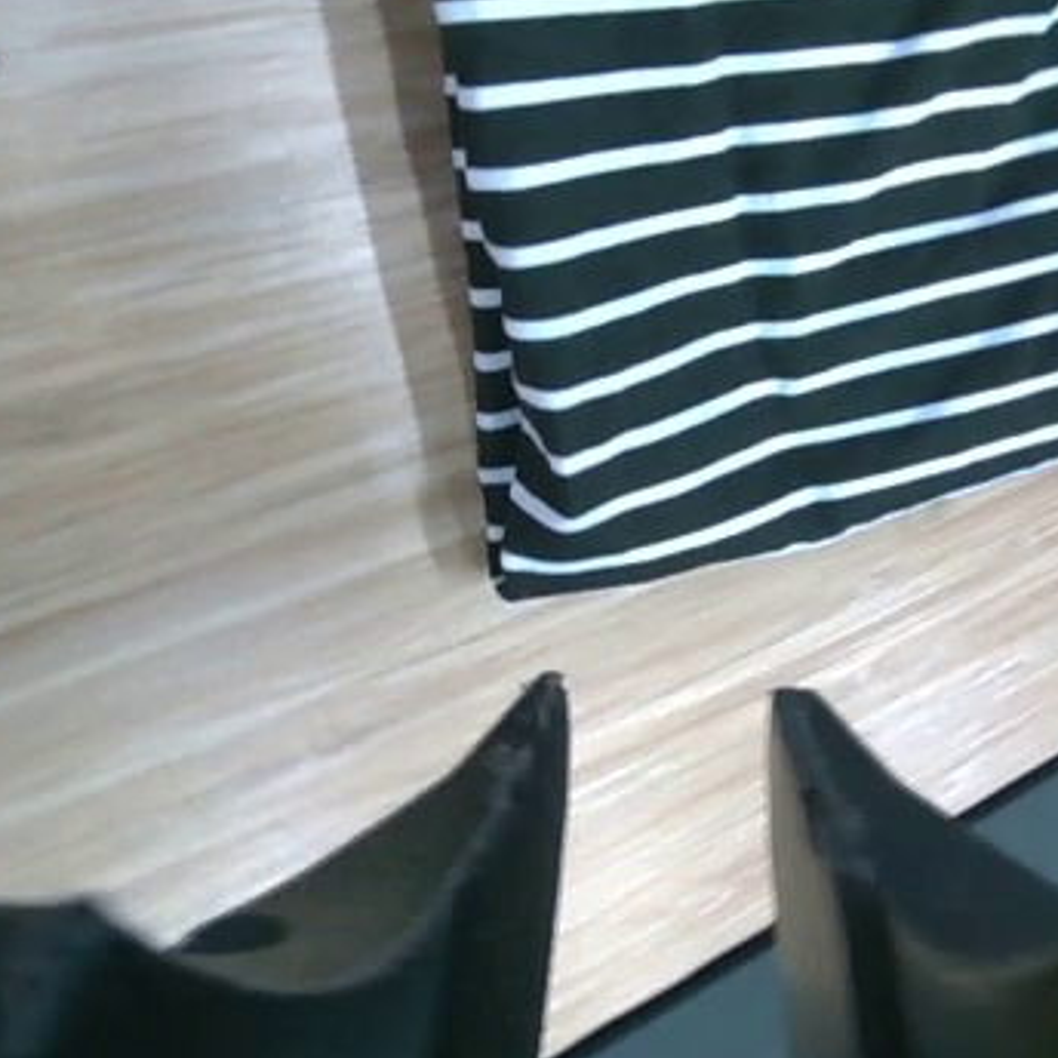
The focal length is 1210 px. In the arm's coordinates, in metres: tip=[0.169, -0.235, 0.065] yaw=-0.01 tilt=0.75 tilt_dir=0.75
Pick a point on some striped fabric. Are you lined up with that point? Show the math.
Striped fabric: at (921, 155)
Where the gripper would land, going straight down: (497, 571)
Error right in the picture: about 0.070 m
Error up in the picture: about 0.060 m
Picture right, in the arm's axes = (cos(yaw), sin(yaw)) = (cos(-0.01), sin(-0.01)) = (1.000, -0.010)
Picture up, in the arm's axes = (-sin(yaw), cos(yaw)) = (0.010, 1.000)
Move = error right * picture right + error up * picture up = 0.070 * (1.000, -0.010) + 0.060 * (0.010, 1.000) = (0.071, 0.059) m
New position = tip + move = (0.169, -0.235) + (0.071, 0.059) = (0.240, -0.176) m
Length of the move = sqrt(0.071^2 + 0.059^2) = 0.092 m
Lined up (within 0.02 m)? 0.092 >= 0.02, so no
